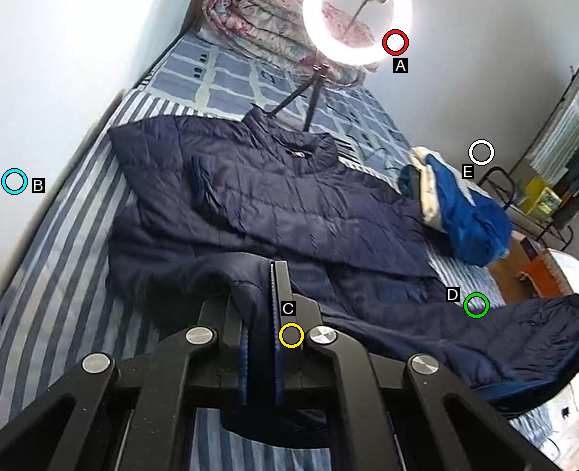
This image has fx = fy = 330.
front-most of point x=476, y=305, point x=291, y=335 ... Point x=291, y=335
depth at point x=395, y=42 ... 0.631 m
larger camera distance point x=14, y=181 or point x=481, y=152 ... Point x=481, y=152
